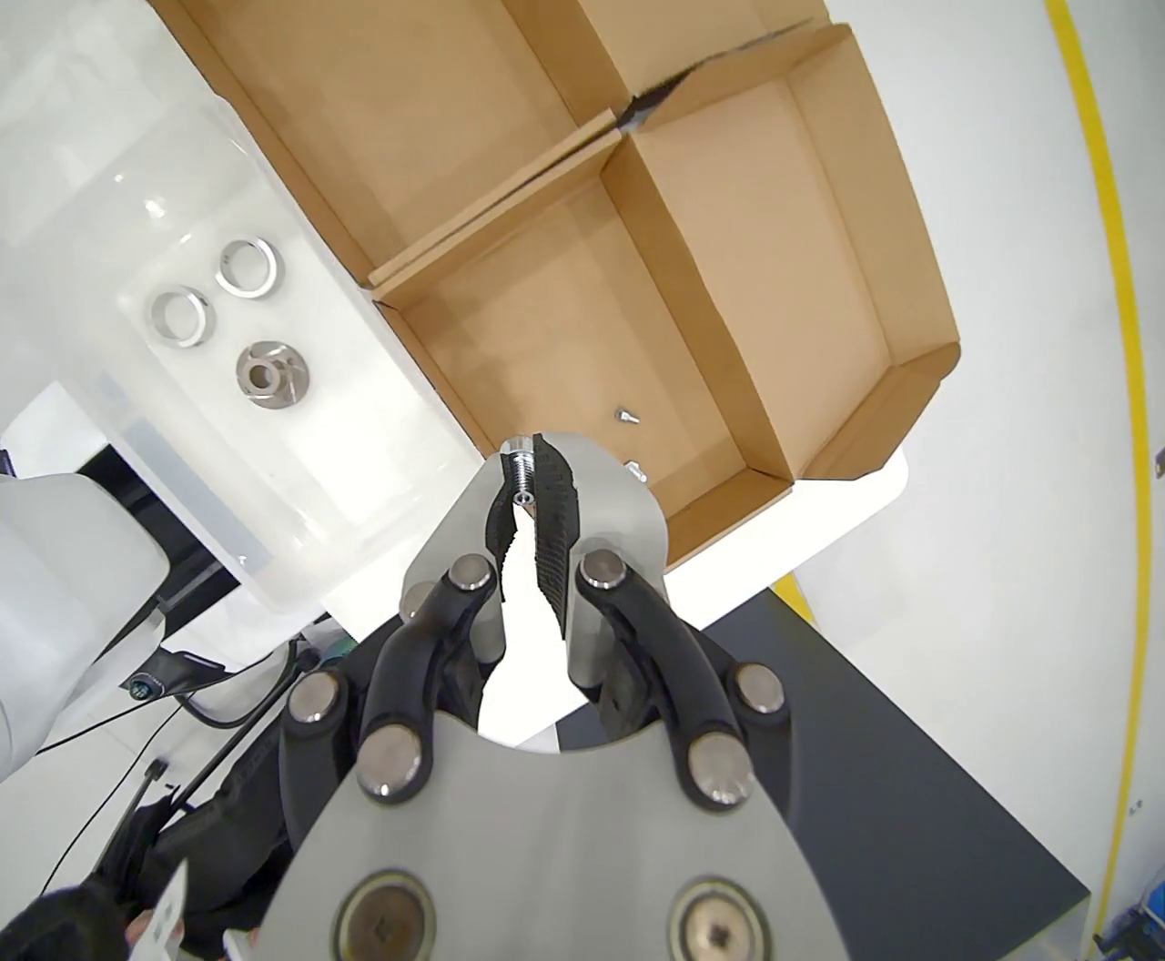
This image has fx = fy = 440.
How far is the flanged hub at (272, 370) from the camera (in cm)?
35.6
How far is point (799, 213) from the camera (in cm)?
37.9
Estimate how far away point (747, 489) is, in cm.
41.3
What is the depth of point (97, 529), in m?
0.379
